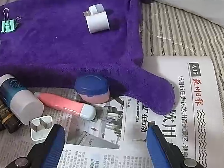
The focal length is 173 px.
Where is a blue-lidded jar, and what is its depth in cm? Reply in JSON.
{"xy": [92, 88], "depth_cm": 17.9}
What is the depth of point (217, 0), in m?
0.20
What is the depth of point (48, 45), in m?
0.27
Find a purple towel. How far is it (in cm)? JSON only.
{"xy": [60, 44], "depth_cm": 26.8}
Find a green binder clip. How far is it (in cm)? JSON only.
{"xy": [8, 26], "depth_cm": 32.0}
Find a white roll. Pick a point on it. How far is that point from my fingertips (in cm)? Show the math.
Where the fingertips would meet: pixel (107, 131), depth ≈ 12.9 cm
White roll: pixel (98, 22), depth ≈ 24.8 cm
Ahead = object depth - fingertip depth = 24.8 - 12.9 = 11.9 cm
Right of the fingertips ≈ -1.3 cm
Down from the fingertips ≈ -12.9 cm
Total distance = sqrt(ahead^2 + right^2 + down^2) = sqrt(11.9^2 + (-1.3)^2 + (-12.9)^2) = 17.6 cm
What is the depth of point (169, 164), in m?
0.07
